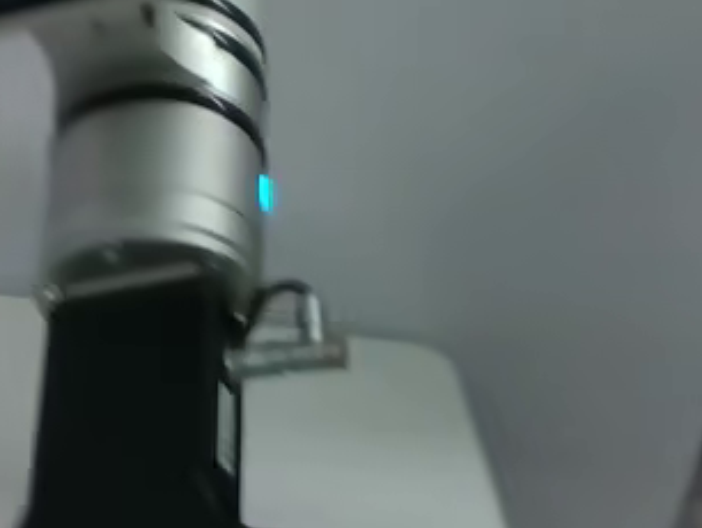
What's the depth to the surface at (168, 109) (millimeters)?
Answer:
Maybe 339 millimeters.
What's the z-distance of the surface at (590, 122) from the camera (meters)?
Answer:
Its depth is about 0.792 meters.
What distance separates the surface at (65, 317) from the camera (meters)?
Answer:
That's 0.320 meters.
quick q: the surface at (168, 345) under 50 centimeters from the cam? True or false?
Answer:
true
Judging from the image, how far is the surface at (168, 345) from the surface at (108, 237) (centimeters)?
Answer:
Approximately 3.0 centimeters.
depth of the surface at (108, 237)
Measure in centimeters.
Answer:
About 32.0 centimeters.
